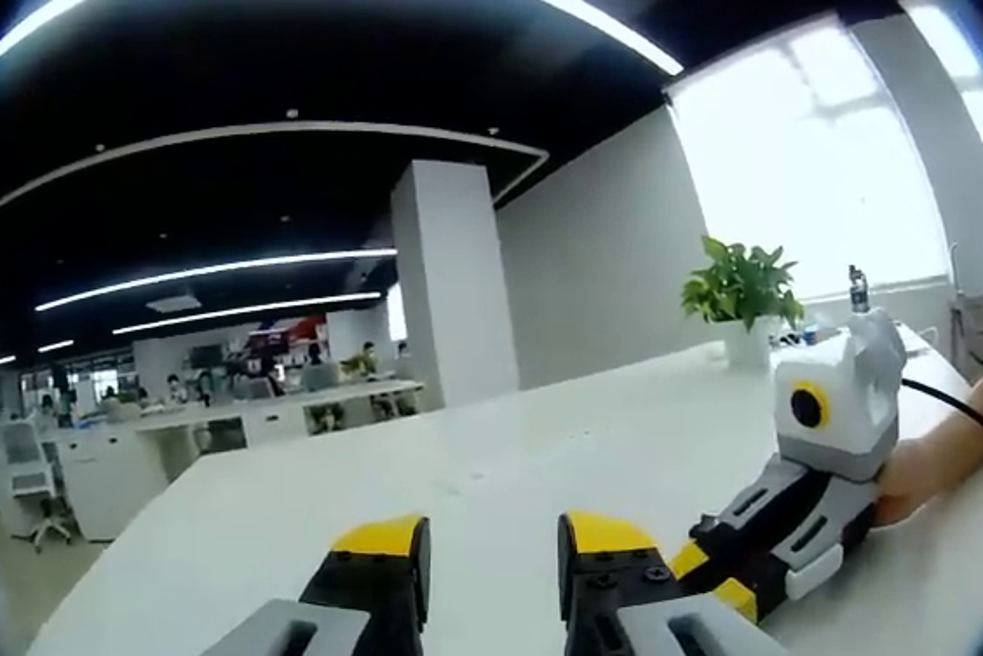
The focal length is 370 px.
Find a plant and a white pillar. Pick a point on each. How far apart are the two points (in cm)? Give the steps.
Plant: at (746, 287), depth ~ 78.3 cm
White pillar: at (443, 220), depth ~ 291.2 cm
Difference across the image ~ 135.4 cm
Depth difference = 291.2 - 78.3 = 212.9 cm
Distance = sqrt(difference across the image**2 + depth difference**2) = sqrt(135.4**2 + 212.9**2) = 252.3 cm
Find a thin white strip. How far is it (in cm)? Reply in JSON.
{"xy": [363, 295], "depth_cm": 524.5}
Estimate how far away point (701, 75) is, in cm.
171.0
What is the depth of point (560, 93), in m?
2.24
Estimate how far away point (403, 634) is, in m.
0.05
